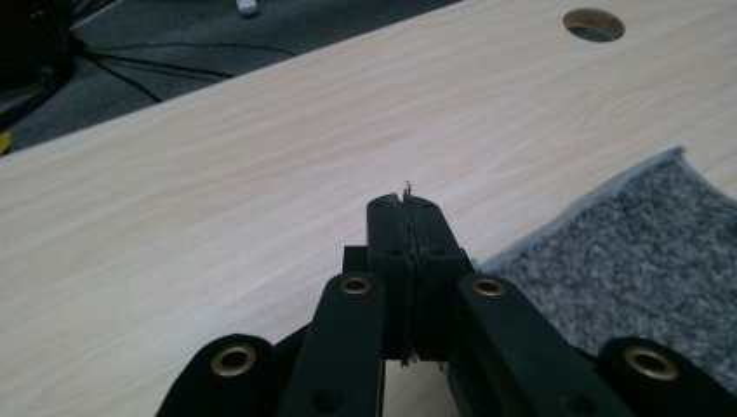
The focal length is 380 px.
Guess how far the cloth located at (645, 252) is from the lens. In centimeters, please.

Looks like 21 cm.

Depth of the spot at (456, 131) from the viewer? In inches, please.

I'd say 10 in.

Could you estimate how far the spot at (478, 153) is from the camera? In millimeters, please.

It's roughly 251 mm from the lens.

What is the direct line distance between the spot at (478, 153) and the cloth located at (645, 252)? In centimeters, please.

I get 11 cm.

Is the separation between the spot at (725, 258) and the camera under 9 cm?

No

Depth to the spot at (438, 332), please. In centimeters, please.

That's 8 cm.

